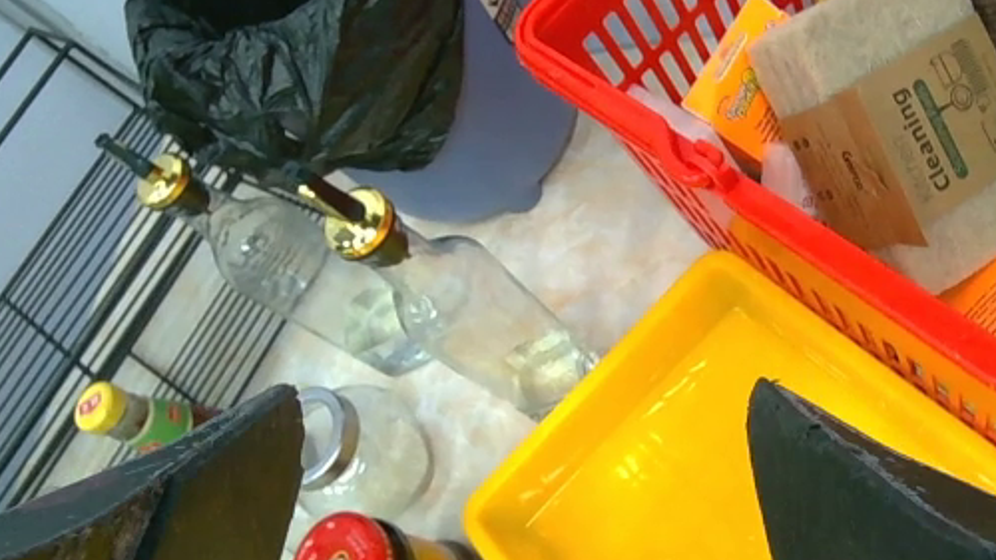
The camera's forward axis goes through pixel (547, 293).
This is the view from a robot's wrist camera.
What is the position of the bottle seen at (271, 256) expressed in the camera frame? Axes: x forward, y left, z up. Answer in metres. (0.492, 0.174, 0.024)
